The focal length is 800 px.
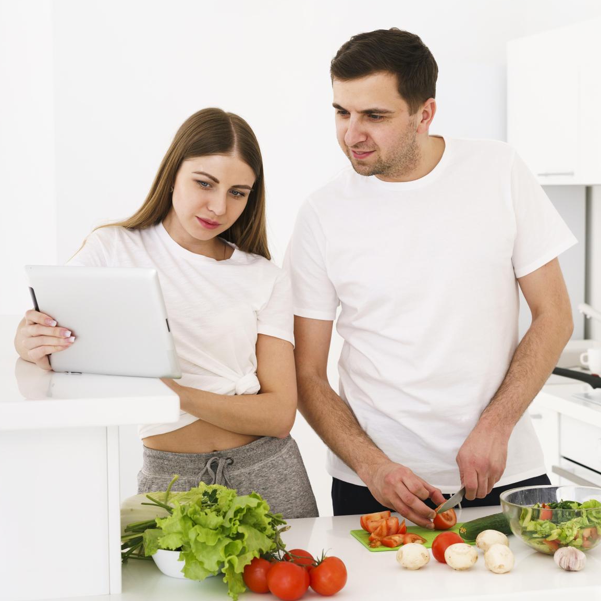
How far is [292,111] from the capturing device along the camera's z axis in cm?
370

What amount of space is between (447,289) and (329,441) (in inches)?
17.4

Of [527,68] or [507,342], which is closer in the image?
[507,342]

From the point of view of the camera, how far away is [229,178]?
1.70m

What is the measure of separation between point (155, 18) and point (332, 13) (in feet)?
2.65

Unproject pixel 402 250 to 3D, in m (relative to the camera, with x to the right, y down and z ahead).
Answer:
(0.23, -0.11, 1.83)

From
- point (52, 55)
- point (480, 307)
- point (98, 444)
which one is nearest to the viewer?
point (98, 444)

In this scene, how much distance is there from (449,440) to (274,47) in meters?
2.42

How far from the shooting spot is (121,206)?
3533mm

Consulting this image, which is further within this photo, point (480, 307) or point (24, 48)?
point (24, 48)

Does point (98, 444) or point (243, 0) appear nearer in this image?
point (98, 444)

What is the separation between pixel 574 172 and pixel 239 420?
2275 mm

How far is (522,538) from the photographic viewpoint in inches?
52.3

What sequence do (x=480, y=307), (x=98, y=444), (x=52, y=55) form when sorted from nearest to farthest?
(x=98, y=444) < (x=480, y=307) < (x=52, y=55)

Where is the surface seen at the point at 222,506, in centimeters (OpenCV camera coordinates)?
(-12, 31, 118)

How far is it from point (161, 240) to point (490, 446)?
837 mm

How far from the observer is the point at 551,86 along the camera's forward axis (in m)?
3.40

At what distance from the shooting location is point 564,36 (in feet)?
10.8

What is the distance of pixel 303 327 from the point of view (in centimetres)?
192

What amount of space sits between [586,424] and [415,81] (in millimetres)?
1619

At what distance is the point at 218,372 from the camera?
1.66m

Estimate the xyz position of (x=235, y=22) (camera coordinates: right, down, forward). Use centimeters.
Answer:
(-30, -126, 362)

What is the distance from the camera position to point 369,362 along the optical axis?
1860mm
